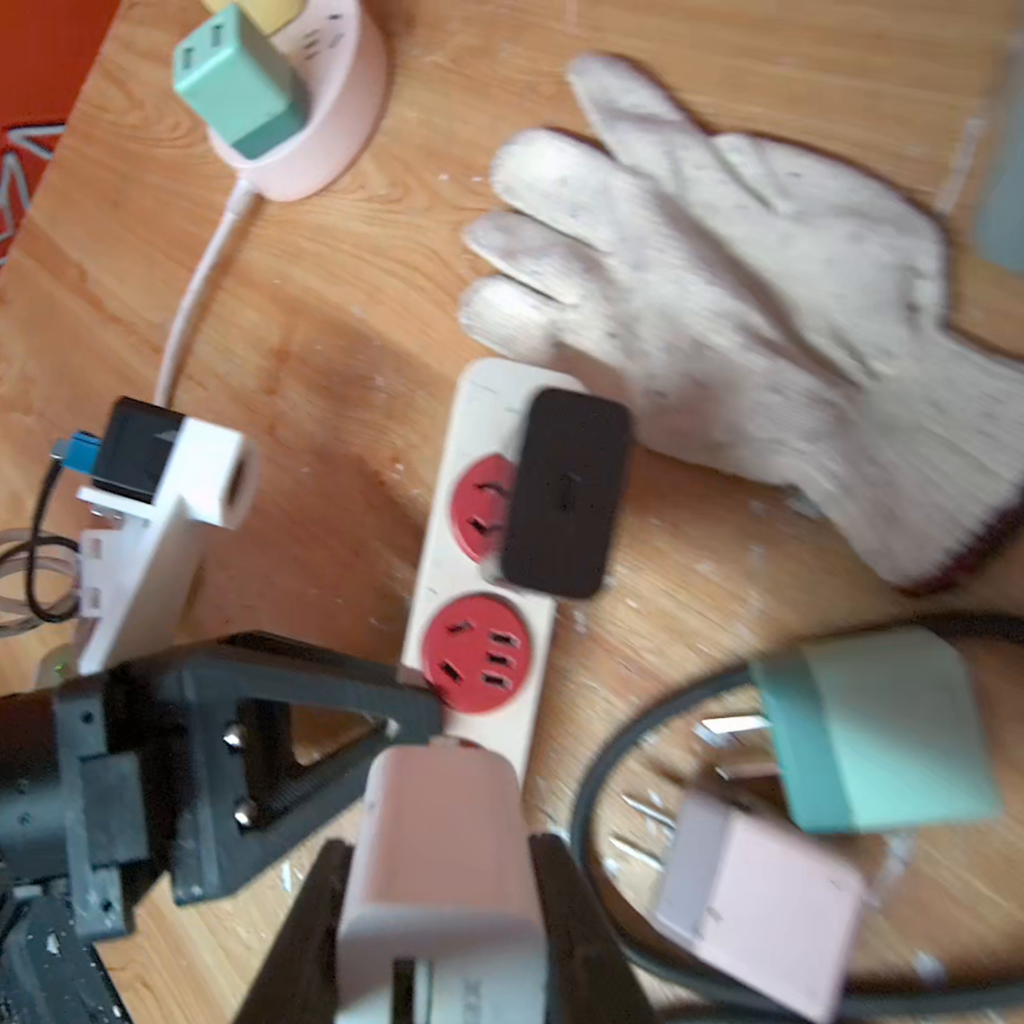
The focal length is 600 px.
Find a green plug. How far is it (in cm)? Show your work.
Location: (235, 80)
Opposite edges: (203, 120), (278, 51)
Apparent size = sqrt((278 - 203)**2 + (120 - 51)**2) = 102 px
Physical size ~ 4.4 cm
Depth = focal length * physical size / apparent size = 600 * 4.4 / 102 = 25.9 cm
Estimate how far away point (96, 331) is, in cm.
39.9
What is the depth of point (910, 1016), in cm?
15.8
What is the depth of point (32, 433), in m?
0.416
